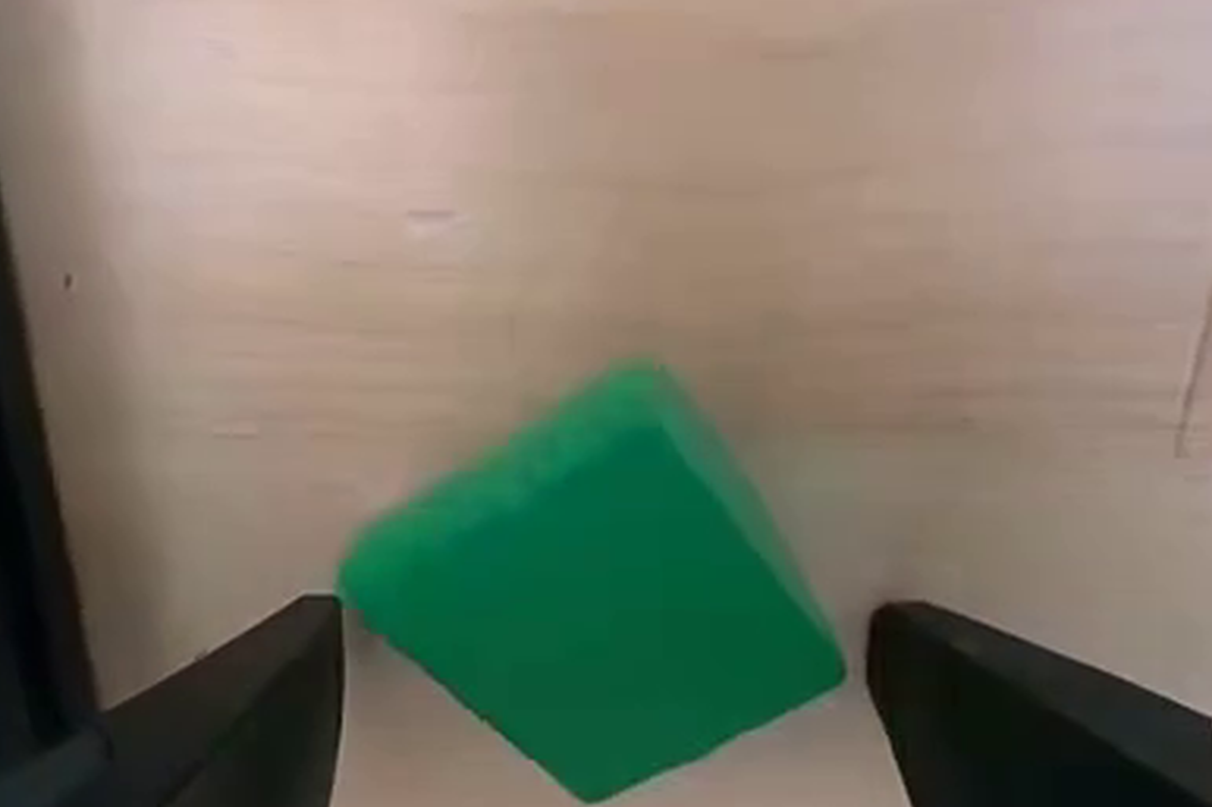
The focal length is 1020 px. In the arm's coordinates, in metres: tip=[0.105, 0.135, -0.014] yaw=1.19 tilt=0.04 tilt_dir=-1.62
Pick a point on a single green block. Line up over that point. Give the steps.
Single green block: at (598, 579)
Going straight down, the gripper lands at: (610, 660)
Gap right in the picture ≈ -0.002 m
Gap up in the picture ≈ 0.018 m
Picture right, in the arm's axes = (cos(yaw), sin(yaw)) = (cos(1.19), sin(1.19)) = (0.372, 0.928)
Picture up, in the arm's axes = (-sin(yaw), cos(yaw)) = (-0.928, 0.372)
Move = gap right × picture right + gap up × picture up = -0.002 × (0.372, 0.928) + 0.018 × (-0.928, 0.372) = (-0.017, 0.005) m
New position = tip + move = (0.105, 0.135) + (-0.017, 0.005) = (0.088, 0.140) m
Distance to move = √((-0.017)² + 0.005²) = 0.018 m
Lined up already (within 0.02 m)? 0.018 < 0.02, so yes
